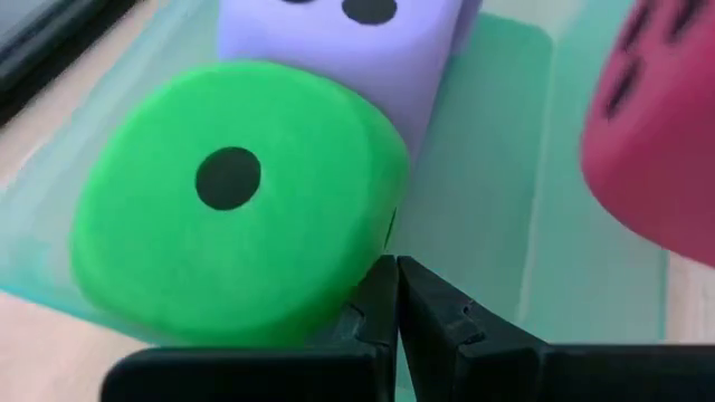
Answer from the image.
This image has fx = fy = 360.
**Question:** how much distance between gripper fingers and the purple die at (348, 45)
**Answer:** 7.2 centimeters

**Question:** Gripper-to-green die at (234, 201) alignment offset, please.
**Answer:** left 4.2 centimeters, up 2.5 centimeters

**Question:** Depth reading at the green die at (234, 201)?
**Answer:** 9.1 centimeters

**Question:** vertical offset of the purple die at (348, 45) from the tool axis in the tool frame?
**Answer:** up 6.4 centimeters

